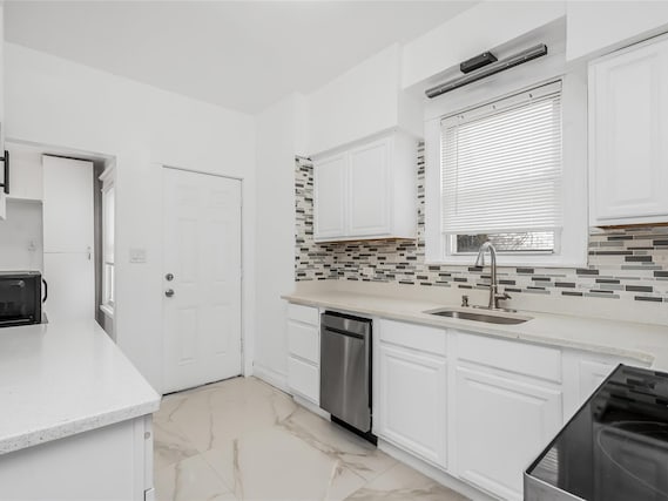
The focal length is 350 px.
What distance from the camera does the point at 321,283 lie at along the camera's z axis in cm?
344

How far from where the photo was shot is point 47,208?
3691 millimetres

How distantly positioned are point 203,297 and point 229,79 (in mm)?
1973

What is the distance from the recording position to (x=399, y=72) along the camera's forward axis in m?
2.57

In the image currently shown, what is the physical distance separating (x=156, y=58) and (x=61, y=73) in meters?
0.72

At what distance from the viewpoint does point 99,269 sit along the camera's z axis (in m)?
4.12

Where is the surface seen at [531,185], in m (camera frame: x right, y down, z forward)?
(1.23, -0.40, 2.26)

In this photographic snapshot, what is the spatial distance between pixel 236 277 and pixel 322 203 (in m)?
1.19

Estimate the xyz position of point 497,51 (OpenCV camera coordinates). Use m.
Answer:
(0.98, -1.20, 2.16)

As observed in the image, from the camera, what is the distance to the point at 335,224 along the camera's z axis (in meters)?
3.09

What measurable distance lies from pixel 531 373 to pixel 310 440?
149 cm

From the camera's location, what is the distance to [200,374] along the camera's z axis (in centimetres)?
327

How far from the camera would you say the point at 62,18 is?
213 centimetres

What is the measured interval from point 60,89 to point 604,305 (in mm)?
3853

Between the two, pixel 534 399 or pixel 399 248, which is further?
pixel 399 248

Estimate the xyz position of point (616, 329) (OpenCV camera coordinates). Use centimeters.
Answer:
(130, 36, 168)

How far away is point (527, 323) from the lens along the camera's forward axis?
184cm

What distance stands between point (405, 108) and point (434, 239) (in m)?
1.00

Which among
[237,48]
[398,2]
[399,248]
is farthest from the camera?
[399,248]

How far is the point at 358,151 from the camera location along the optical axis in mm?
2900

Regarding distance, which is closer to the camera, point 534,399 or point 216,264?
point 534,399

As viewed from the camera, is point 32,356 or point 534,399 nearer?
point 32,356

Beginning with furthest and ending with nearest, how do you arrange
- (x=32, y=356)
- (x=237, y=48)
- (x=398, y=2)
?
1. (x=237, y=48)
2. (x=398, y=2)
3. (x=32, y=356)
